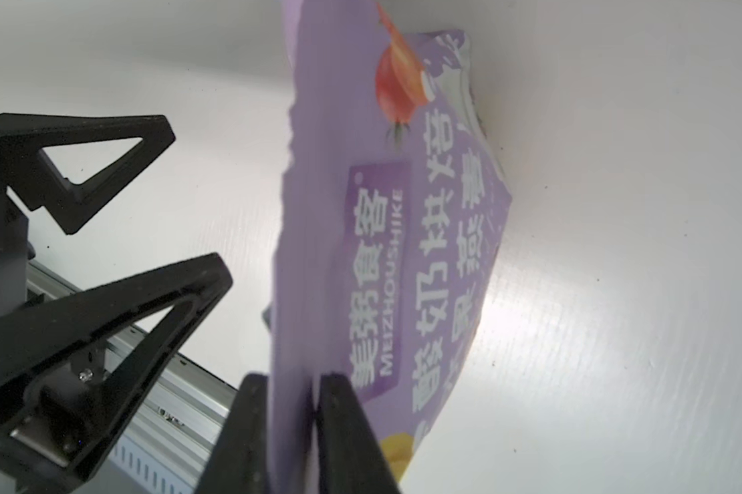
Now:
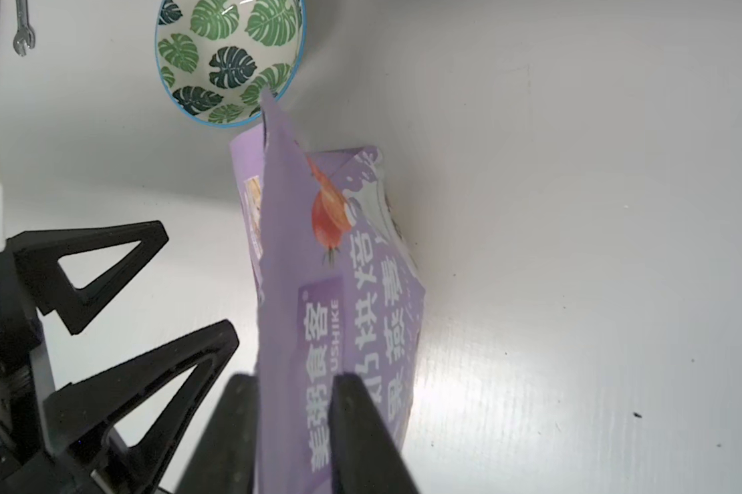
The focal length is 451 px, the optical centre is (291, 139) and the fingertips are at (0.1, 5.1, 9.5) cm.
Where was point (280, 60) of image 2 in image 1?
out of view
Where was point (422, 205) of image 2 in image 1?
[512, 102]
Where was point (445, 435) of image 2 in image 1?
[510, 357]
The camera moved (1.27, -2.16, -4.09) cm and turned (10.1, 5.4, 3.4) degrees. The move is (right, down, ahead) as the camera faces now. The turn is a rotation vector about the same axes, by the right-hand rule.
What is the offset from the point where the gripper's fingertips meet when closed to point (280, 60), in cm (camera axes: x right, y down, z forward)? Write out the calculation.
In image 1: out of view, so can't triangulate
Depth ≈ 34.3 cm
Right of the camera ≈ -0.9 cm
Down from the camera ≈ -5.6 cm
Offset = (right, down, depth) - fingertips = (-0.9, -5.6, 34.3) - (0.1, 5.1, 9.5) = (-1.0, -10.7, 24.8) cm
Between the fingers? no
